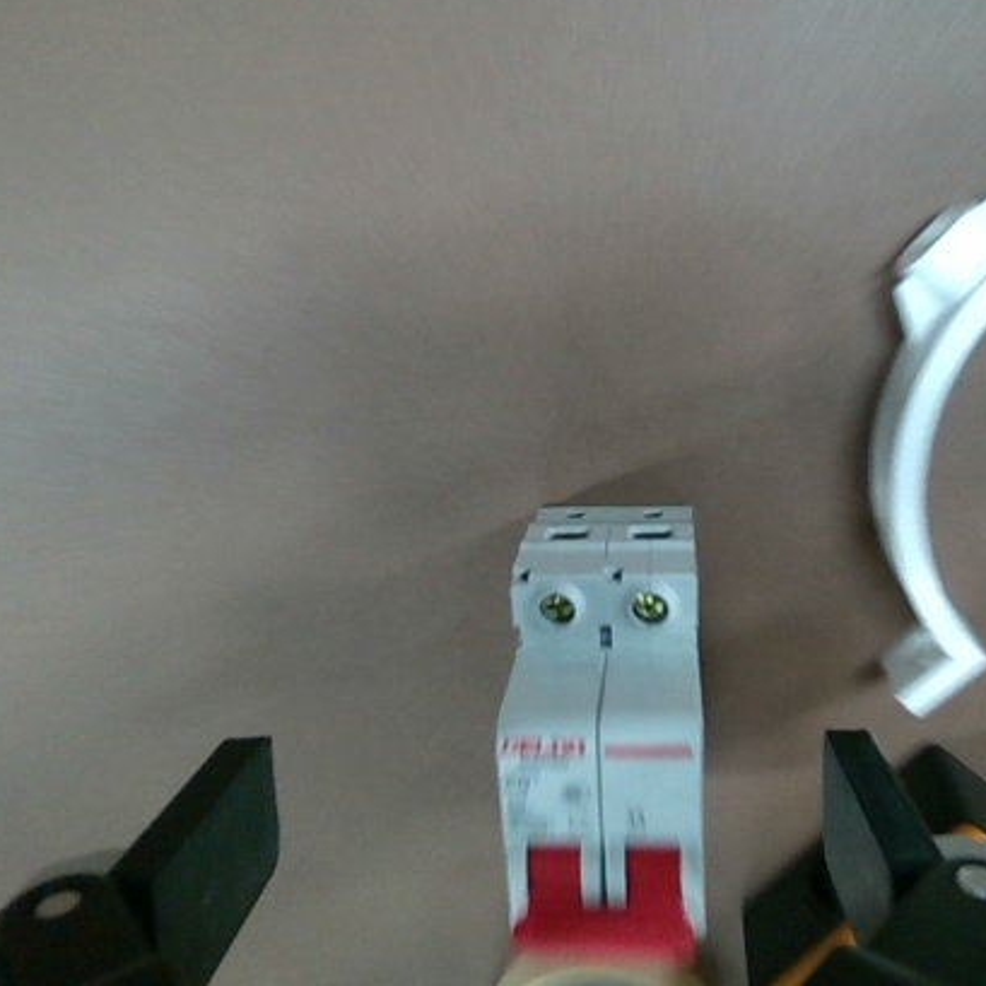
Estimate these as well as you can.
the circuit breaker relative offset (hand frame) (centimetres; count left and down and forward as positive): (-1, 0, 0)
